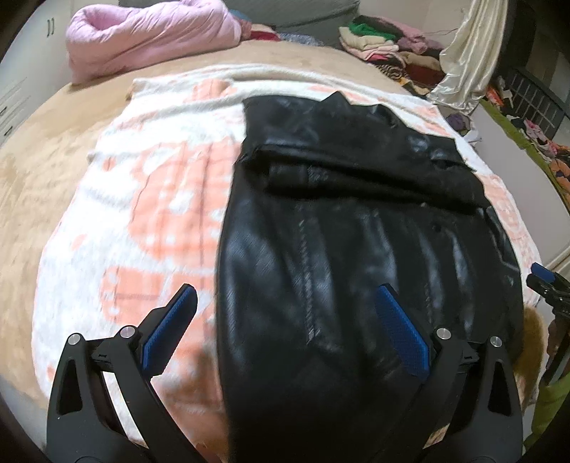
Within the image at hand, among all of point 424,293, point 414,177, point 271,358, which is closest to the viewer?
point 271,358

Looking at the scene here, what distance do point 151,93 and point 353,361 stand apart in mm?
549

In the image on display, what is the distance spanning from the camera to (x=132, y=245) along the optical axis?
0.154 m

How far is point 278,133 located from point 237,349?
207 millimetres

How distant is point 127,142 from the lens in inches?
9.34

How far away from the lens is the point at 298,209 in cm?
19.8

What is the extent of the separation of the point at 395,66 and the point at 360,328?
1834 millimetres

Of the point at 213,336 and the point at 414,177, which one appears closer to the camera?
the point at 213,336

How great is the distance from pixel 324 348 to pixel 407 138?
0.341 metres

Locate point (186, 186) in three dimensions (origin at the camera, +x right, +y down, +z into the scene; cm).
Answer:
(-9.9, -4.1, 20.4)

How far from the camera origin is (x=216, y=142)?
257 mm

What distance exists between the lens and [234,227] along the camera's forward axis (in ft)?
0.561

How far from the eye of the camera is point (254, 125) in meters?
0.243

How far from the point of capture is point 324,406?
0.355 ft

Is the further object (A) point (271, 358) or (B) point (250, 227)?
(B) point (250, 227)

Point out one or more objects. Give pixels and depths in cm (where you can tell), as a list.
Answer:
- blanket (143,199): 18.6 cm
- bed (32,171)
- jacket (356,232): 19.3 cm

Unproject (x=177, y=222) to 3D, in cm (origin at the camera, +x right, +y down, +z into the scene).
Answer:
(-9.4, -0.4, 17.8)

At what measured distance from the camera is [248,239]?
167 mm
